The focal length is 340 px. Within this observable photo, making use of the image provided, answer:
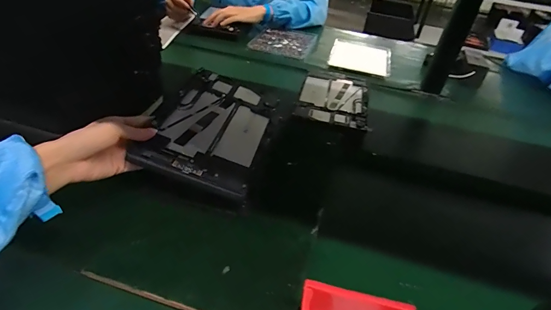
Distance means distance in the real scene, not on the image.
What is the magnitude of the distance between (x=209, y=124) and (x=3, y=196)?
252mm

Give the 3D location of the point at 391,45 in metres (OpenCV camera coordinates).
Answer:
(0.394, -0.374, 1.158)

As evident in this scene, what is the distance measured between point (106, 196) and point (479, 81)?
93.2 cm

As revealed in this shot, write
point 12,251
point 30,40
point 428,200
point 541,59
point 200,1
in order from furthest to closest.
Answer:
1. point 200,1
2. point 541,59
3. point 428,200
4. point 30,40
5. point 12,251

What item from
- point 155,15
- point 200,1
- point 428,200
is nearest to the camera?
point 155,15

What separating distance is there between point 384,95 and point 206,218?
586 mm

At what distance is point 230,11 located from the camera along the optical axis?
1.01 metres

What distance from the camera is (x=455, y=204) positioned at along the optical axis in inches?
23.97

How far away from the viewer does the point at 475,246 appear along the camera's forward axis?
1.897 ft

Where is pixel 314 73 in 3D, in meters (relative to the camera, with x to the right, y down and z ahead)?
(0.098, -0.204, 0.849)

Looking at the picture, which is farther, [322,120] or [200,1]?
[200,1]

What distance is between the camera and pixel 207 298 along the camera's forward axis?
0.37 metres

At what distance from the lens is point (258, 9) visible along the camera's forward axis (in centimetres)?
104.8

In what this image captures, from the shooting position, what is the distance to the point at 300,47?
1.02 m

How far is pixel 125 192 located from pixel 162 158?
0.209 ft

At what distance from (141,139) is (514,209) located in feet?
1.95

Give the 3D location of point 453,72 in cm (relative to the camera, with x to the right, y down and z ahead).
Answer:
(47.8, -22.1, 91.3)

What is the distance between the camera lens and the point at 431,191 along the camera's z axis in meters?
0.63

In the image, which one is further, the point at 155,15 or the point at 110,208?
the point at 155,15

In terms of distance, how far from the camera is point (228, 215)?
0.44m

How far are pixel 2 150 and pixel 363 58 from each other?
0.88m

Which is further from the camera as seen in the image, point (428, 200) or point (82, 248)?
point (428, 200)

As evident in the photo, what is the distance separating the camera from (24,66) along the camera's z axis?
469 millimetres
